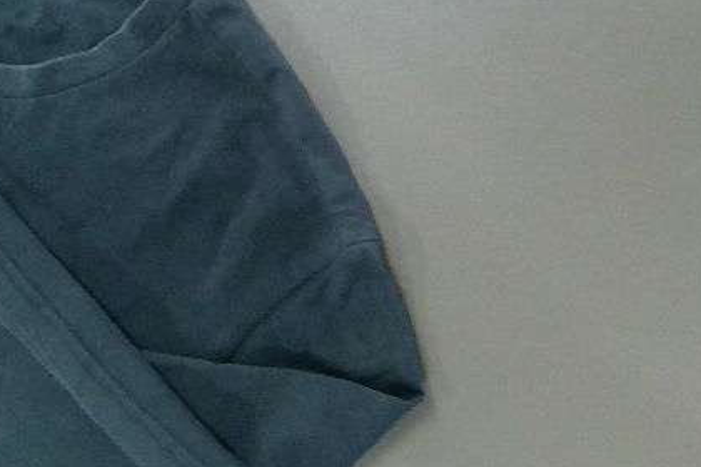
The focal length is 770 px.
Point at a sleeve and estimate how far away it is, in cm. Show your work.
Pixel: (324, 374)
Endpoints: (219, 437), (411, 329)
Size in pixels = sqrt((411 - 219)**2 + (437 - 329)**2) = 220 px
Physical size ~ 9.1 cm
Distance from the camera = focal length * physical size / size in pixels = 770 * 9.1 / 220 = 31.9 cm
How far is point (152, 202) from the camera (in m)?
0.334
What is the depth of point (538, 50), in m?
0.289
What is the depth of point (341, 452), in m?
0.298
